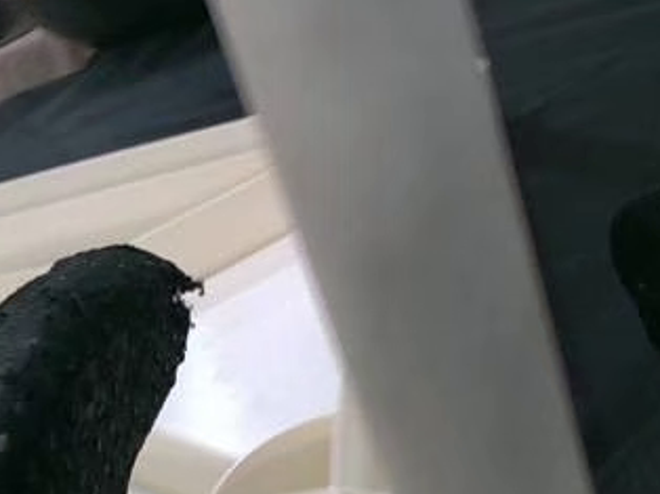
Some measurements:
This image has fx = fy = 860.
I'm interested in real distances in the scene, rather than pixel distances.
I want to know how far the spot at x=566, y=68 is from the spot at x=413, y=268. A rough figure will do. Don't use digits.
Answer:
sixteen inches
Is the distance from the camera to the spot at x=566, y=68 greater than the distance to the spot at x=402, y=341? Reply YES or NO.
Answer:
YES
Give the 3D distance separating the spot at x=656, y=122 and the spot at x=467, y=314. A rough figure will do. Don't use digits.
Answer:
twelve inches
